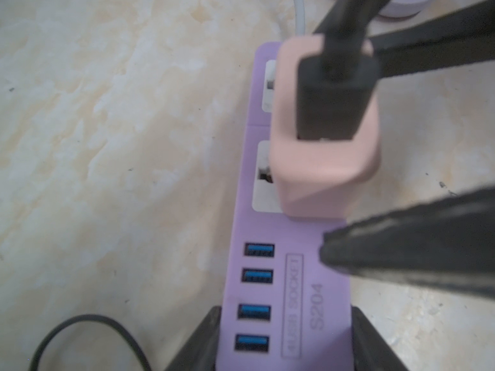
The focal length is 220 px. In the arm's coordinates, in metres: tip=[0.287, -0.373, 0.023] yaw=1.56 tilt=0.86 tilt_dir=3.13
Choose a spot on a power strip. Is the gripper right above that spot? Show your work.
Power strip: at (296, 286)
Where the gripper would land: (274, 304)
Offset right in the picture ~ 0.008 m
Offset up in the picture ~ 0.007 m
Picture right, in the arm's axes = (cos(yaw), sin(yaw)) = (cos(1.56), sin(1.56)) = (0.011, 1.000)
Picture up, in the arm's axes = (-sin(yaw), cos(yaw)) = (-1.000, 0.011)
Move = offset right * picture right + offset up * picture up = 0.008 * (0.011, 1.000) + 0.007 * (-1.000, 0.011) = (-0.007, 0.008) m
Goal = tip + move = (0.287, -0.373) + (-0.007, 0.008) = (0.280, -0.365) m
Length of the move = sqrt((-0.007)**2 + 0.008**2) = 0.011 m
Lined up (within 0.02 m)? 0.011 < 0.02, so yes
